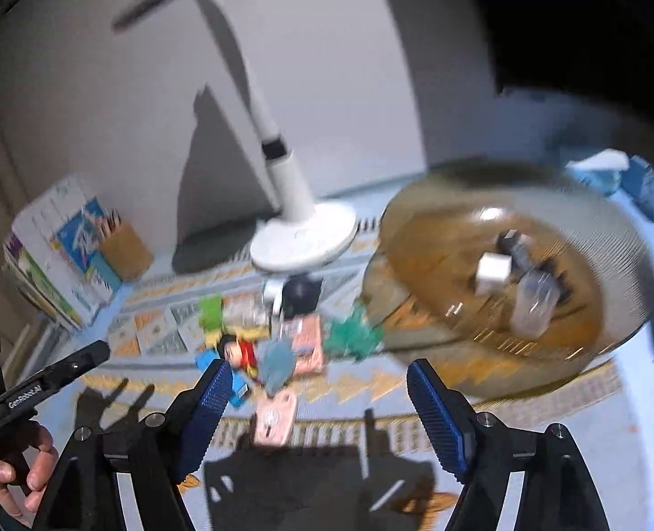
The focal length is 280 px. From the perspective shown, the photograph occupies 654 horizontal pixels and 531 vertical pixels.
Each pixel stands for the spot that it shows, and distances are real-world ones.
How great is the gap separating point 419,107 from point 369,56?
10.5cm

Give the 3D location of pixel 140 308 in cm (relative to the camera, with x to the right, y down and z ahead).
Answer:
(-32.9, 6.9, 40.5)

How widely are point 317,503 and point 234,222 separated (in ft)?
1.538

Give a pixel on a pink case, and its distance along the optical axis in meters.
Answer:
(274, 416), 0.188 meters

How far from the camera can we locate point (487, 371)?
0.574 ft

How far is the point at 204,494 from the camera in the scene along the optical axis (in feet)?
0.492

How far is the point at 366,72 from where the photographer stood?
1.060ft

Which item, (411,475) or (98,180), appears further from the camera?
(98,180)

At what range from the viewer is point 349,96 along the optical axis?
1.144 ft

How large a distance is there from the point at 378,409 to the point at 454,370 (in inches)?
2.58

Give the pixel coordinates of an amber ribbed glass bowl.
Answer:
(617, 236)

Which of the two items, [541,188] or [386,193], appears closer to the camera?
[541,188]

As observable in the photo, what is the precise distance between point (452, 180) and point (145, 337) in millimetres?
462

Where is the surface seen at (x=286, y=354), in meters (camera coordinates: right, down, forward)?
(-0.031, 0.068, 0.203)

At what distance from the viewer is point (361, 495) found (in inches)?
5.26

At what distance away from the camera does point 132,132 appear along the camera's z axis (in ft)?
1.241

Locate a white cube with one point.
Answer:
(493, 270)

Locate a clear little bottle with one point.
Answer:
[536, 299]

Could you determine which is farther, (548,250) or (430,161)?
(430,161)

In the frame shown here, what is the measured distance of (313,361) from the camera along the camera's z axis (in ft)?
0.691

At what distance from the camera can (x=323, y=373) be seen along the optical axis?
221 millimetres
